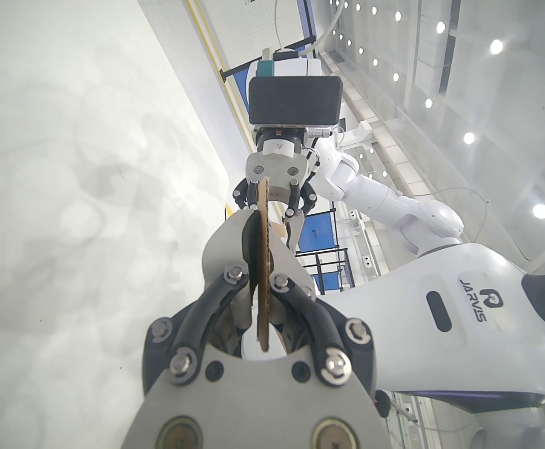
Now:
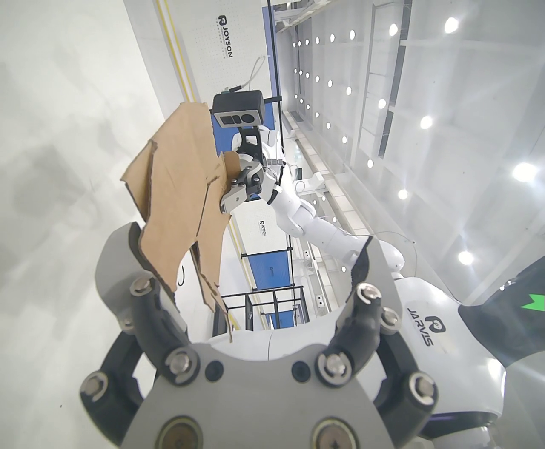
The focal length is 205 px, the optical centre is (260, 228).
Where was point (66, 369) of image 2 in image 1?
[121, 337]
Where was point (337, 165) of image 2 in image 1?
[387, 109]
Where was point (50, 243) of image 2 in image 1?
[92, 234]
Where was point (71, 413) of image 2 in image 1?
[128, 373]
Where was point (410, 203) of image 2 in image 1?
[478, 148]
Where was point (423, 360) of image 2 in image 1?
[472, 337]
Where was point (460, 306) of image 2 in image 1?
[525, 276]
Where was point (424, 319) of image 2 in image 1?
[478, 292]
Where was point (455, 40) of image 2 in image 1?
out of view
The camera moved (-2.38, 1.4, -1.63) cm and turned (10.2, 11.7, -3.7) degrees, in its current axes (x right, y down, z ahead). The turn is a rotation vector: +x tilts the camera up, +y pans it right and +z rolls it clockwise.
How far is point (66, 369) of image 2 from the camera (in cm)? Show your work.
Match in image 1: (121, 337)
Lens distortion: too large to triangulate
Depth by eye ≈ 19.7 cm
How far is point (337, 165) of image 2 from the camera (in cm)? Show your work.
Match in image 1: (387, 109)
Lens distortion: small
With the camera's turn undone = (387, 109) rotated by (-10.2, -11.7, 3.7) degrees = (333, 168)
Disparity in x = 333 - 337 = -4 px, too small to triangulate
Depth by eye ≈ 638.0 cm
